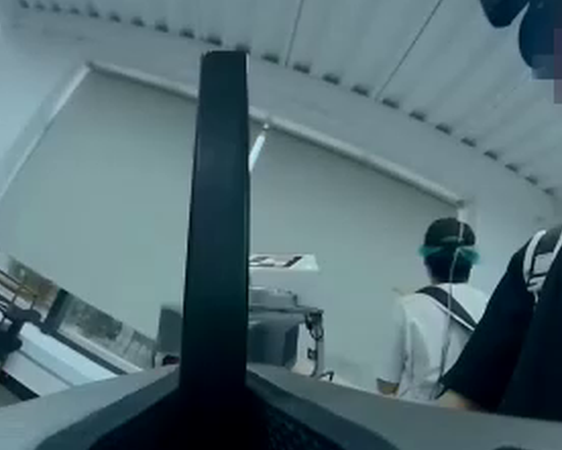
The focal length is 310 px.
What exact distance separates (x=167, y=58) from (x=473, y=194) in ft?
8.692

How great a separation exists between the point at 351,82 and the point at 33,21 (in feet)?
9.766

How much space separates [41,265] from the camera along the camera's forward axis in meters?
1.770

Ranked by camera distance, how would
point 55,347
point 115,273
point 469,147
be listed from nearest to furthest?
point 55,347 < point 115,273 < point 469,147

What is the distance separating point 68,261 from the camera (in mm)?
1831

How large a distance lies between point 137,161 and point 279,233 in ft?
3.920

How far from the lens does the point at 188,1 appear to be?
1.797 metres

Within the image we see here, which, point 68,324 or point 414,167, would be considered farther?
point 414,167

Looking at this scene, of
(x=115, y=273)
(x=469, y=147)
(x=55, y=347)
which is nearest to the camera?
(x=55, y=347)

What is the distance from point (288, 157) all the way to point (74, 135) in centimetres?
173.3

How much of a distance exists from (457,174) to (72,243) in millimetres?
2961

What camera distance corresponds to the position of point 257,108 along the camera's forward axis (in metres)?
2.216

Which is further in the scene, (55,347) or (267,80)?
(267,80)

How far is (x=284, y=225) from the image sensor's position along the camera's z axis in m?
2.237

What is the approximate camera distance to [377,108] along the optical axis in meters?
2.319

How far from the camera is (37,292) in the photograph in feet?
5.627

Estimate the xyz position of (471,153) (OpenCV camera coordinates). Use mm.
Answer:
(1544, -545, 2389)

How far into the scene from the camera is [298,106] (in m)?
2.253

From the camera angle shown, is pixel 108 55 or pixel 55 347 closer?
pixel 55 347

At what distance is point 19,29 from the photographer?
197.5 cm

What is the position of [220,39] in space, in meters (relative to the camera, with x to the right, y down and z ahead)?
(-0.396, -1.413, 2.094)

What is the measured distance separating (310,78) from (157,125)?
1237 mm

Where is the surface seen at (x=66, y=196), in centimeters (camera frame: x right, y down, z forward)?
(-158.6, -21.1, 192.2)
